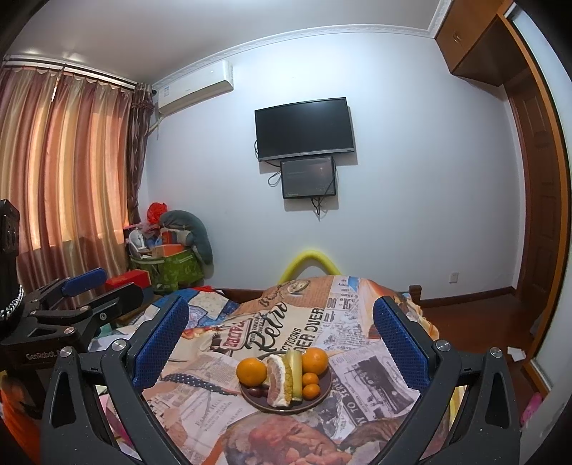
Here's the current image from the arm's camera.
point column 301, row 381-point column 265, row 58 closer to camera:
Point column 301, row 381
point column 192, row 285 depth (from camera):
1.91m
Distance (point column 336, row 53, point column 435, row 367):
2.12m
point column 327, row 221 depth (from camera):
1.65m
